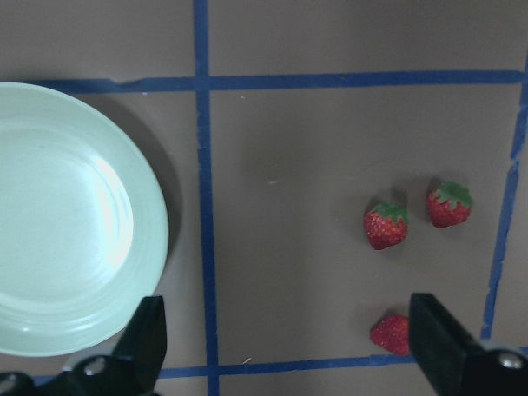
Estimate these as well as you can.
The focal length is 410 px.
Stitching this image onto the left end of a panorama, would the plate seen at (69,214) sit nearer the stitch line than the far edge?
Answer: no
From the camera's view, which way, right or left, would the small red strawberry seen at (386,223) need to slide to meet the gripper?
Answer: left
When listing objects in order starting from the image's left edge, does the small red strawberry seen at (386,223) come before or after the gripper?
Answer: after
